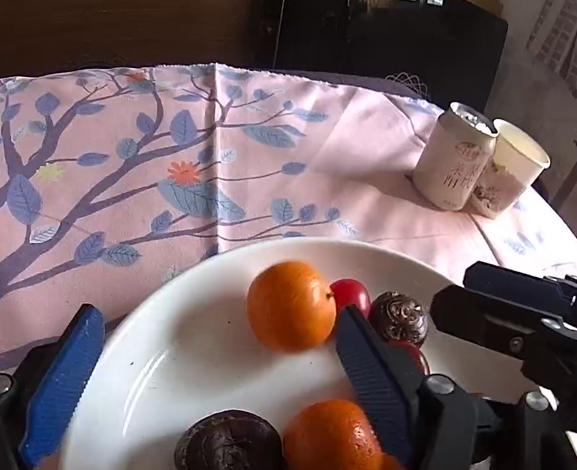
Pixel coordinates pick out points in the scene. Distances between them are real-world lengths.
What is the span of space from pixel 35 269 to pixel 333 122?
1.087ft

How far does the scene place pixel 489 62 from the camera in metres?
1.186

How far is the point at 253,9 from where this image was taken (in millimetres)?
871

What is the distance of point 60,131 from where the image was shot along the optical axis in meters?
0.271

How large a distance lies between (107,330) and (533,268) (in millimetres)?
369

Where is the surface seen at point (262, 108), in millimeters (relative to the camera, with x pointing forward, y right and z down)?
(376, -24, -133)

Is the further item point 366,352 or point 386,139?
point 386,139

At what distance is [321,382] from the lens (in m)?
0.185

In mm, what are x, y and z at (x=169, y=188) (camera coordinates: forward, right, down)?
(263, -88, -34)

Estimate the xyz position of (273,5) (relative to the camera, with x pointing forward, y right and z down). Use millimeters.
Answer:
(883, -17, -626)

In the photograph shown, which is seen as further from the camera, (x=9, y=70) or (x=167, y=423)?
(x=9, y=70)

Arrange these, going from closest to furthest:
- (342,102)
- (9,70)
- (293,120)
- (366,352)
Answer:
(366,352)
(293,120)
(342,102)
(9,70)

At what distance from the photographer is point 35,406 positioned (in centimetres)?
5.9

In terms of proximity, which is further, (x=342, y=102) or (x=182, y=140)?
(x=342, y=102)

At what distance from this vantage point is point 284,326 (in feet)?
0.530

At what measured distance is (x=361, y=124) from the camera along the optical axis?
0.414m

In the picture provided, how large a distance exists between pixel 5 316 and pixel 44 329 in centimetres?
2.6

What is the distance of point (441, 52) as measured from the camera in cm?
110.5

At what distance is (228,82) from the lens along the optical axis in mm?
399

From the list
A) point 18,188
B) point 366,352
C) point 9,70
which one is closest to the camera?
point 366,352

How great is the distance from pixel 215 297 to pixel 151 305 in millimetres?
37

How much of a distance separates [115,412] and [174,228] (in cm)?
13.7

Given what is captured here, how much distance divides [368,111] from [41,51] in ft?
2.701
